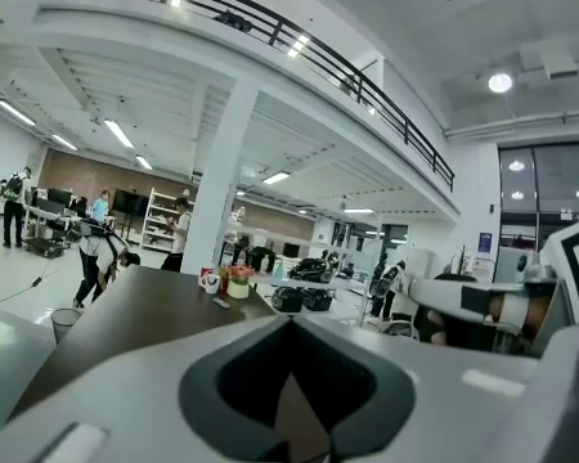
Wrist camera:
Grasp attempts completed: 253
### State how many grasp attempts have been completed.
253 grasp attempts have been completed.

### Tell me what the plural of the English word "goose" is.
The plural of "goose" is "geese".

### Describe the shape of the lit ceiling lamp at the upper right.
The lamp looks round.

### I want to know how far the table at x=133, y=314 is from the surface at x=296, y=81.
Roughly 6.5 ft in a straight line.

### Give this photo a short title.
Busy robotics workshop with a mezzanine

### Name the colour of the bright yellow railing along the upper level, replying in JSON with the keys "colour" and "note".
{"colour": "black", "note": "The railing along the upper level is black, not bright yellow."}

